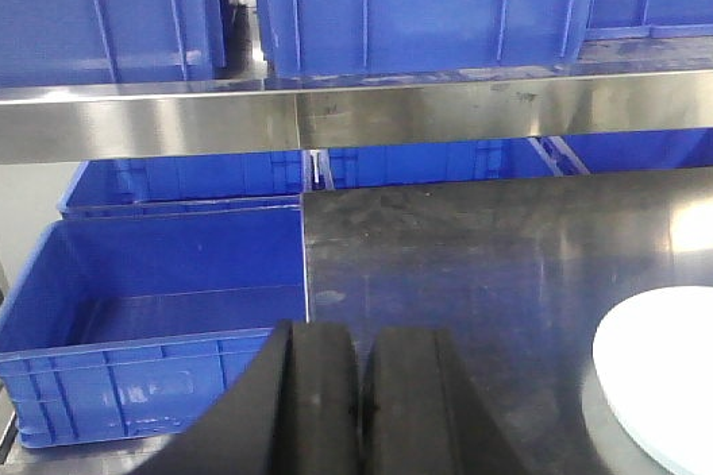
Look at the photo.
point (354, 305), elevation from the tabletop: 0.0 centimetres
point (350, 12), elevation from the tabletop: 15.3 centimetres
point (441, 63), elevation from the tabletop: 10.0 centimetres
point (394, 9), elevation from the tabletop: 15.4 centimetres
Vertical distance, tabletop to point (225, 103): 9.4 centimetres
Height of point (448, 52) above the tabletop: 11.0 centimetres
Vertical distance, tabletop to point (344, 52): 11.5 centimetres
